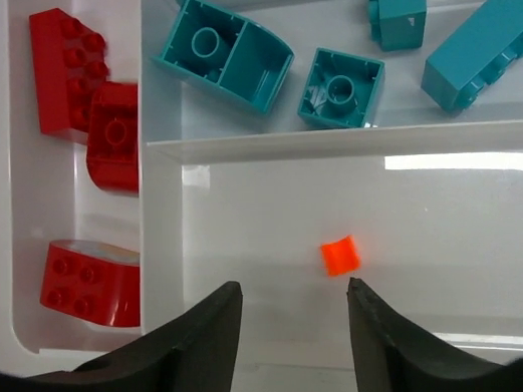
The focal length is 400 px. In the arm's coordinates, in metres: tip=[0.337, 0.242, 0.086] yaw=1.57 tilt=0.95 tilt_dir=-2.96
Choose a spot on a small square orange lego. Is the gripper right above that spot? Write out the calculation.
Small square orange lego: at (340, 255)
Going straight down, the gripper lands at: (325, 279)
Error right in the picture ≈ 0.009 m
Error up in the picture ≈ 0.012 m
Picture right, in the arm's axes = (cos(yaw), sin(yaw)) = (cos(1.57), sin(1.57)) = (0.001, 1.000)
Picture up, in the arm's axes = (-sin(yaw), cos(yaw)) = (-1.000, 0.001)
Move = error right × picture right + error up × picture up = 0.009 × (0.001, 1.000) + 0.012 × (-1.000, 0.001) = (-0.012, 0.009) m
Goal = tip + move = (0.337, 0.242) + (-0.012, 0.009) = (0.325, 0.251) m
Distance to move = √((-0.012)² + 0.009²) = 0.015 m
Lined up (within 0.02 m)? 0.015 < 0.02, so yes
